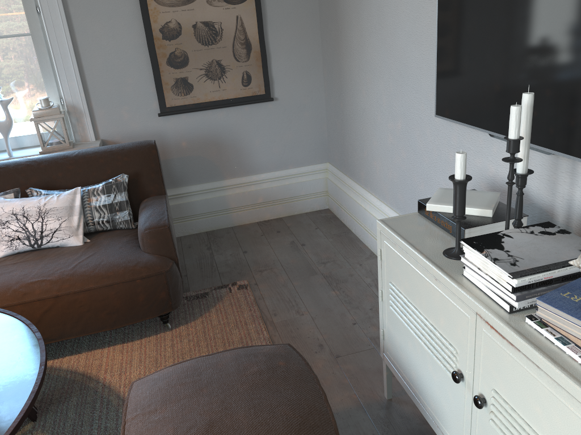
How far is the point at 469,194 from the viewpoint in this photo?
1647 millimetres

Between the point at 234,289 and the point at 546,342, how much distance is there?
200cm

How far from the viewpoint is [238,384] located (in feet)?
4.82

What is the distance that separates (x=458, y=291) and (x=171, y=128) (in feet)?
8.54

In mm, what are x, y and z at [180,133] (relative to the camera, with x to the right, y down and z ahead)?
(-753, -555, 3449)

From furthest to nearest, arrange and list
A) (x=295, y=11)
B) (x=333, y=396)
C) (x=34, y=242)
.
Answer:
(x=295, y=11), (x=34, y=242), (x=333, y=396)

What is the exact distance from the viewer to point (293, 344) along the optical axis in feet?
7.70

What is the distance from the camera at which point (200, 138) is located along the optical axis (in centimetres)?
350

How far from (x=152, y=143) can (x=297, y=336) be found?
54.0 inches

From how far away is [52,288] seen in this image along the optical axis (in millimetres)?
2253

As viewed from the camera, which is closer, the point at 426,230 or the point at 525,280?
the point at 525,280

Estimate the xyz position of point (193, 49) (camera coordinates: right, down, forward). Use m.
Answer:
(-0.62, -1.07, 3.25)

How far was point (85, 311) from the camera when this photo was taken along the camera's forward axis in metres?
2.28

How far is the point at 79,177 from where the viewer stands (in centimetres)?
277

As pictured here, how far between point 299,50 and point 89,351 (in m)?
2.32

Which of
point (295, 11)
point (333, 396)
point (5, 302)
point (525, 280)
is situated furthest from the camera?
point (295, 11)

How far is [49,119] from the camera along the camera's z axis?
3041 millimetres

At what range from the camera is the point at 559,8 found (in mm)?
1403

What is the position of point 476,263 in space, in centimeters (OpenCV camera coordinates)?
(46, 12, 125)

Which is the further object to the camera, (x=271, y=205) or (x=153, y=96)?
(x=271, y=205)

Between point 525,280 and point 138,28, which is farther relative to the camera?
point 138,28

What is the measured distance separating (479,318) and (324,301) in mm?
1506

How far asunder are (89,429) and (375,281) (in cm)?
159
